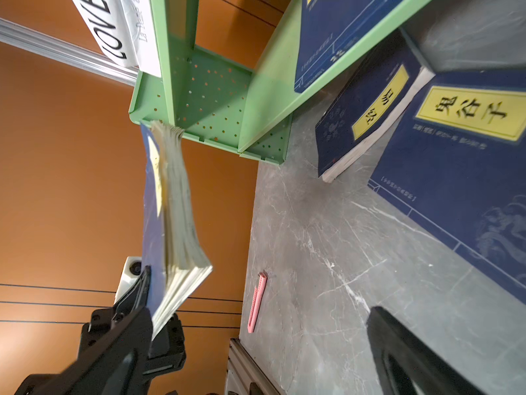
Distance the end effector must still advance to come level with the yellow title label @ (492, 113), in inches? 4.6
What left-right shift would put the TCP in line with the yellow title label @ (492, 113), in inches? 7.3 to the right
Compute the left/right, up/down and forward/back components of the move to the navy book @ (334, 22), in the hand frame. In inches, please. 2.6 to the right; 4.8 up; 6.4 forward
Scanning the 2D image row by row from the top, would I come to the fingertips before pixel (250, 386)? yes
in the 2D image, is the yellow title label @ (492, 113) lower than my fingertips no
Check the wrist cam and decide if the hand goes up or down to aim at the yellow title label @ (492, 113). up
